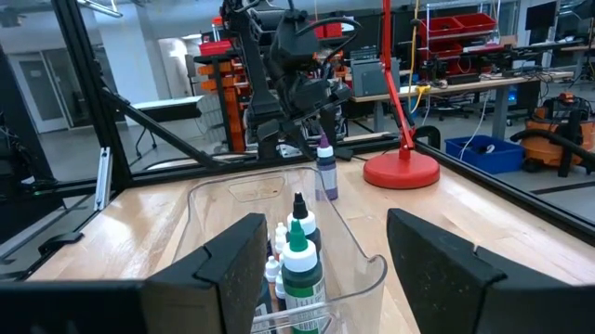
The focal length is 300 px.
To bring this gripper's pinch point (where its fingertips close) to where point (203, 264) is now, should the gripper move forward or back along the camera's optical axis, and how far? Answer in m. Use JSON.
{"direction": "back", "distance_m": 0.045}

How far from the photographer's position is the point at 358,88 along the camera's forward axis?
2.23m

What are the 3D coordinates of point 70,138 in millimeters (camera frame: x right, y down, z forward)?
(-3140, -400, 4073)

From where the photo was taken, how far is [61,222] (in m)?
2.51

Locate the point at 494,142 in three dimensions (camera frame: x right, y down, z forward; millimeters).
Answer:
(1411, -185, 2162)

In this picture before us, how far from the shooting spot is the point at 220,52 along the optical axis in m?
2.39

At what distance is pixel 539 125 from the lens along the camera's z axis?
2.00 m

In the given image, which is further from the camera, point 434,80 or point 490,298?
point 434,80

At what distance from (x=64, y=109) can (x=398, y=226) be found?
16.547 feet

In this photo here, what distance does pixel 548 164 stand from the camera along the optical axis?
6.590ft

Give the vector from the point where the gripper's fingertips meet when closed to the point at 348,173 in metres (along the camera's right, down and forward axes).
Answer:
(0.098, -0.007, 0.565)

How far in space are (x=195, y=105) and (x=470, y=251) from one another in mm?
3644

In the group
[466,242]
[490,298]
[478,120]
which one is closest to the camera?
[490,298]

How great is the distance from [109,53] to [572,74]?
4.68m

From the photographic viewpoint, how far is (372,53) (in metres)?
3.47

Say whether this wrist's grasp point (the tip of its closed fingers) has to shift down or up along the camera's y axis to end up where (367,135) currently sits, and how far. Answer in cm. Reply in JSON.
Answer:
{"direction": "up", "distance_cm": 11.1}

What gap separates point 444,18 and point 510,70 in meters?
1.33

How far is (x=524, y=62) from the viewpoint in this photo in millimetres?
3066

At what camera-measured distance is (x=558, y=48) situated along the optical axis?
11.169 feet

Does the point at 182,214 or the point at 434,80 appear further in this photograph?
the point at 434,80

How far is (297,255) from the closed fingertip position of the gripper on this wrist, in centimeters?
13.8

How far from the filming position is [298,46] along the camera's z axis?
0.45m

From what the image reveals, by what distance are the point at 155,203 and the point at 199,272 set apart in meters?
0.64

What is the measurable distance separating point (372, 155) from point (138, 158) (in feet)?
10.43

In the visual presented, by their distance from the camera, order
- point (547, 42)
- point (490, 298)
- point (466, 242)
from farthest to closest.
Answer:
1. point (547, 42)
2. point (466, 242)
3. point (490, 298)

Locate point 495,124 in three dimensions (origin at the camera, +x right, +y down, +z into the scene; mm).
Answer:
(1551, -342, 2365)

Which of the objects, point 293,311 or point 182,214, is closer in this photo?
point 293,311
